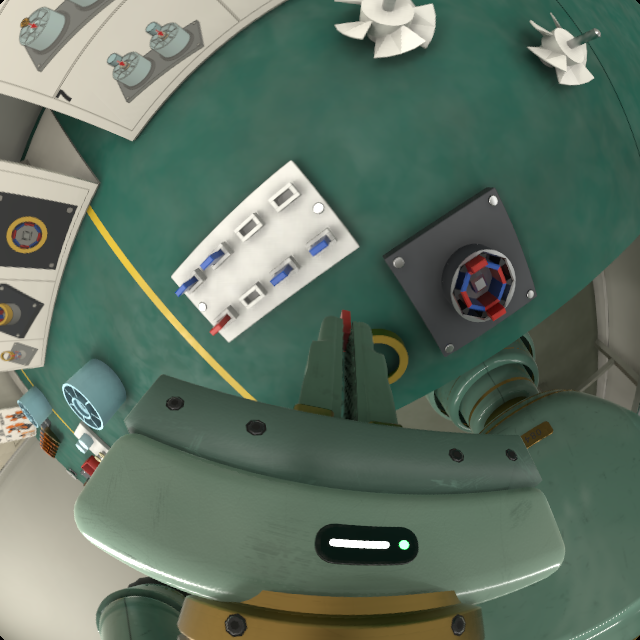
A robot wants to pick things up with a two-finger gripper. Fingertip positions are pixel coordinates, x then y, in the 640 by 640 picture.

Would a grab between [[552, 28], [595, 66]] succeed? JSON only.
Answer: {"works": true}

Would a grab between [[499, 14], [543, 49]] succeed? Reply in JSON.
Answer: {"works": false, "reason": "finger_hits_object"}

